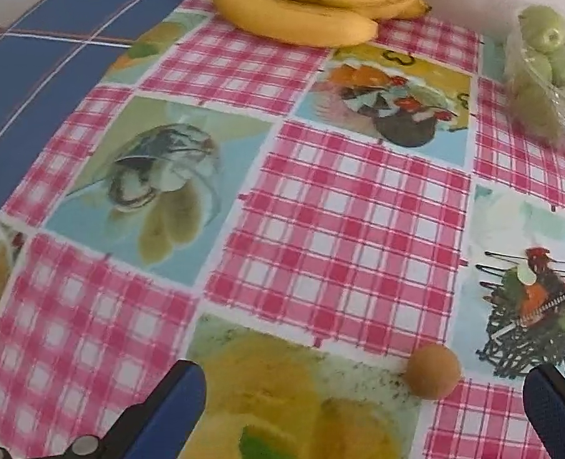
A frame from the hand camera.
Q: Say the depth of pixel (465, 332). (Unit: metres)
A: Roughly 0.177 m from the viewpoint.
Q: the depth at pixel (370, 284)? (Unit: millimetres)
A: The camera is 192 mm from pixel (370, 284).
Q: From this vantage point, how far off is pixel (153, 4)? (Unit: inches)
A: The camera is 13.7 in from pixel (153, 4).
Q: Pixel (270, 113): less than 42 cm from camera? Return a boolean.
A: True
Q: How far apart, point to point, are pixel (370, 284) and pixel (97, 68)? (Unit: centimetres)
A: Somewhere around 29.3 cm.
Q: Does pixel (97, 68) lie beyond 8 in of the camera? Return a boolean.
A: True
